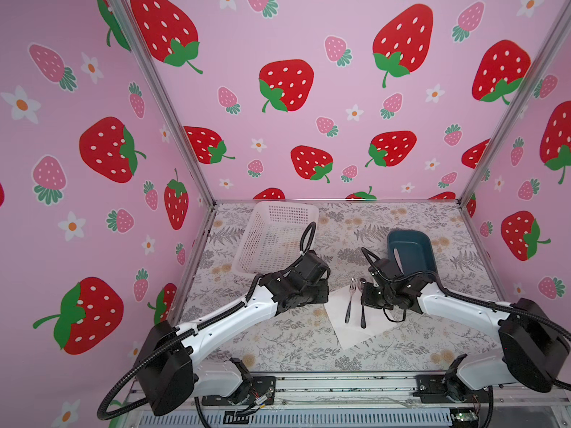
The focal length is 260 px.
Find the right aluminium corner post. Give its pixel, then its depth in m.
(499, 150), 1.036 m
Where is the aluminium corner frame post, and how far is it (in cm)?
(208, 182), 119.4 cm
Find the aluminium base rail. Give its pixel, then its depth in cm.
(302, 399), 74.5 cm
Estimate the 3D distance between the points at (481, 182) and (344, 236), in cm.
64.9
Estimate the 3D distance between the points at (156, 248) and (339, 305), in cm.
63.7
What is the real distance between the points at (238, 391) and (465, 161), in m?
1.156
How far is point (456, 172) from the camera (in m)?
1.167
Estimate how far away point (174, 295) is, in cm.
98.8
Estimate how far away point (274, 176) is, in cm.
118.4
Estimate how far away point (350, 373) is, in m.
0.784
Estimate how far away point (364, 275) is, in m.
0.998
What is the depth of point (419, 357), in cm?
81.5
